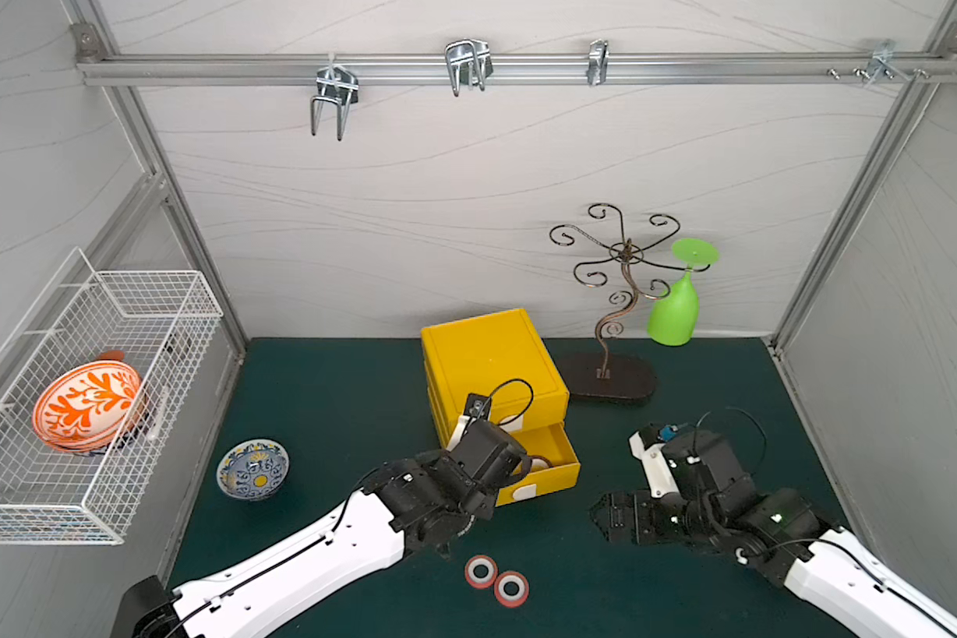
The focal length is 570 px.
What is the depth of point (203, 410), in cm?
116.9
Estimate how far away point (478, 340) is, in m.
0.94
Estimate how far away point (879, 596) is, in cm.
48.0
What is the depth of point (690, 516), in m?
0.63
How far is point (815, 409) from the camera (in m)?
1.17
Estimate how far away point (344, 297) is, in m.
1.17
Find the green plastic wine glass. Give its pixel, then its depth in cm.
(673, 308), 96.6 cm
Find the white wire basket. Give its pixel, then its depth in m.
(67, 429), 0.658 m
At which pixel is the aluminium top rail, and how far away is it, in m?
(831, 68), 0.804 m
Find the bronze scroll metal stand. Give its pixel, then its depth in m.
(600, 374), 1.154 m
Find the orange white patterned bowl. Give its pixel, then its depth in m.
(87, 407), 0.684 m
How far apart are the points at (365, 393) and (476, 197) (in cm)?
45.2
